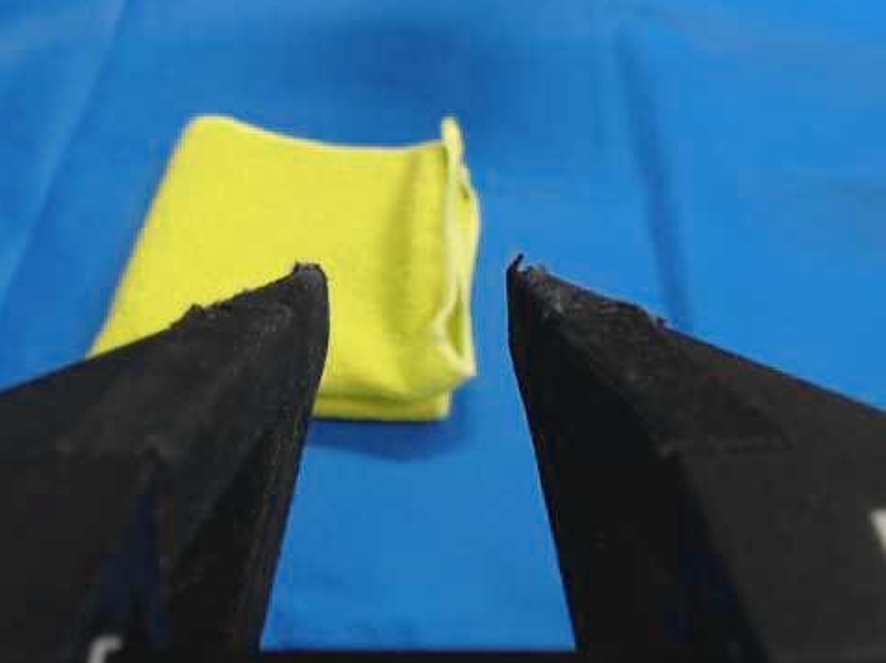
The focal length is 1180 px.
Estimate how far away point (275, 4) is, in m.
0.66
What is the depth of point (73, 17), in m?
0.65
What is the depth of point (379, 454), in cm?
44.6
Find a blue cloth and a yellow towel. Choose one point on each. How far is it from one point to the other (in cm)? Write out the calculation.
Blue cloth: pixel (714, 63), depth ≈ 62.2 cm
Yellow towel: pixel (253, 202), depth ≈ 51.7 cm
Gap in the image plane ≈ 24.4 cm
Depth gap = 62.2 - 51.7 = 10.5 cm
Straight-line distance = √(gap in the image plane² + depth gap²) = √(24.4² + 10.5²) = 26.6 cm
